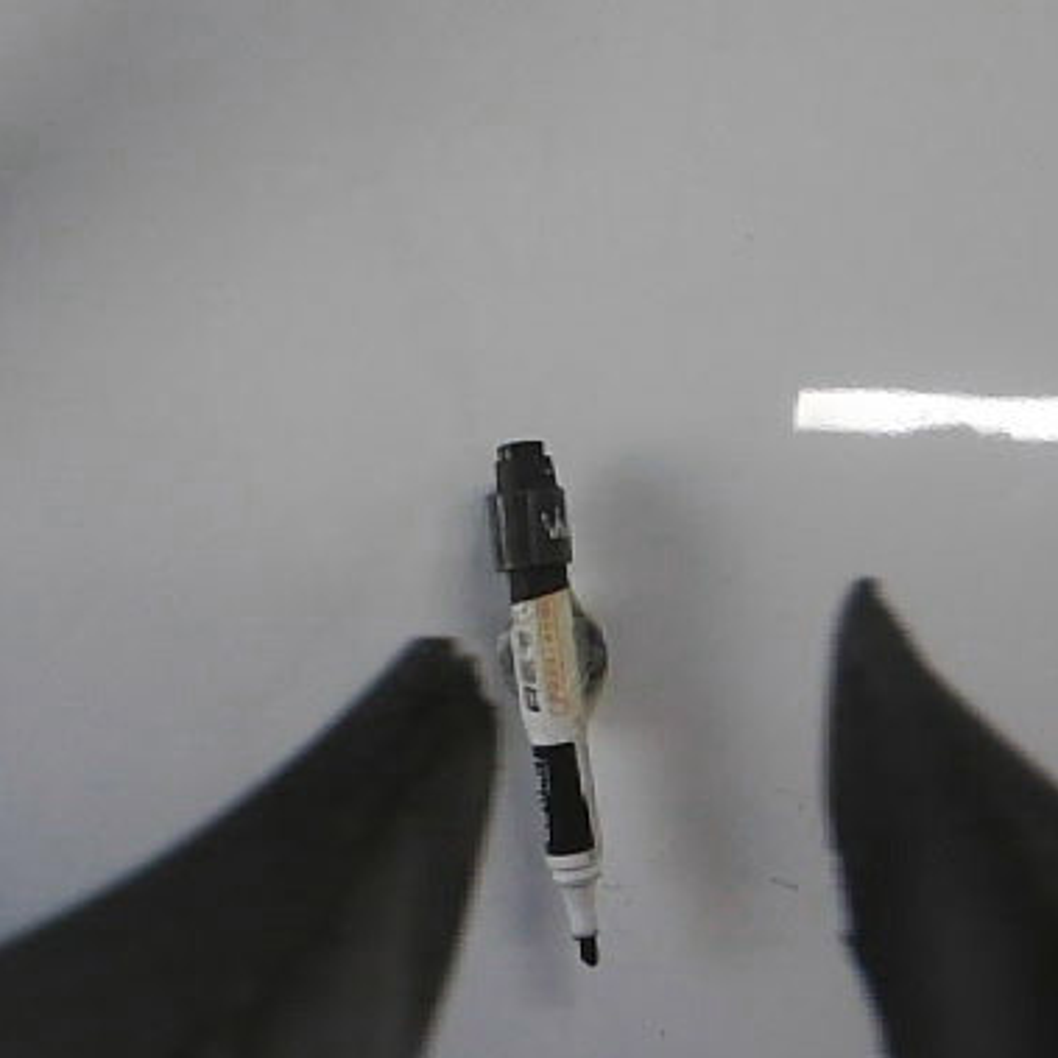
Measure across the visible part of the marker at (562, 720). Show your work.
Real size: about 14.4 cm
Edge pixels: (526, 443), (595, 963)
Size in the image = sqrt((595 - 526)^2 + (963 - 443)^2) = 525 px
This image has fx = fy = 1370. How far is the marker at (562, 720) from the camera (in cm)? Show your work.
Depth = focal length * real size / size in the image = 1370 * 14.4 / 525 = 37.6 cm
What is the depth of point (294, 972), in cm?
7.3
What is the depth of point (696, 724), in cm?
38.5
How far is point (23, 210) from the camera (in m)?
0.398
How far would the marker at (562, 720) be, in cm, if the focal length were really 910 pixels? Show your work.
Depth = focal length * real size / size in the image = 910 * 14.4 / 525 = 25.0 cm
